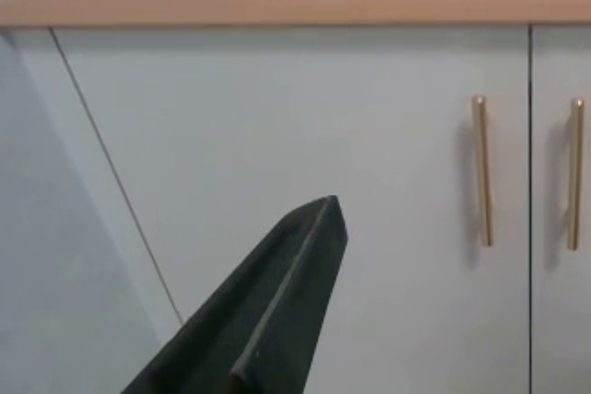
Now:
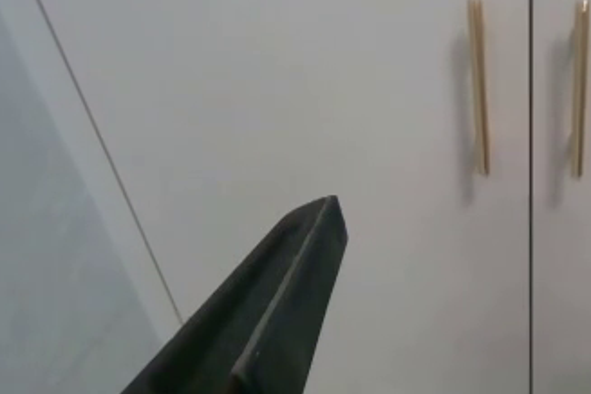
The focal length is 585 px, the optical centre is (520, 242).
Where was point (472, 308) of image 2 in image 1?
[475, 357]
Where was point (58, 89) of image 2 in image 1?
[93, 166]
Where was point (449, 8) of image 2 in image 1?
[455, 101]
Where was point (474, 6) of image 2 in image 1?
[478, 102]
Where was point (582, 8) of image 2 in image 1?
[577, 105]
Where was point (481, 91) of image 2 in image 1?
[485, 177]
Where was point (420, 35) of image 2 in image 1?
[428, 124]
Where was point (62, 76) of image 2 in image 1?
[97, 156]
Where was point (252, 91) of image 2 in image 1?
[272, 170]
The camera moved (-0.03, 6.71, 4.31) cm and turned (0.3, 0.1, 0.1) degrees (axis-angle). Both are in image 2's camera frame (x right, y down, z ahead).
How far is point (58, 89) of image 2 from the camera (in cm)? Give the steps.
Same point in image 1: (93, 166)
Lens distortion: too large to triangulate
Estimated depth ~ 50.7 cm
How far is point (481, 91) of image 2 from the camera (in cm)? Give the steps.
Same point in image 1: (485, 177)
Lens distortion: small
With the camera's turn undone = (485, 177) rotated by (-0.3, -0.1, -0.1) degrees = (484, 180)
Shift in y = 180 - 91 = 89 px
Pixels from centre = 180 - 242 = -62 px
Depth = (focal length * move down - pixels from centre * move ahead) / shift = (585 * 6.71 - (-62) * 4.31) / 89 = (3925.35 - (-267.22)) / 89 = 4192.57 / 89 = 47.1 cm
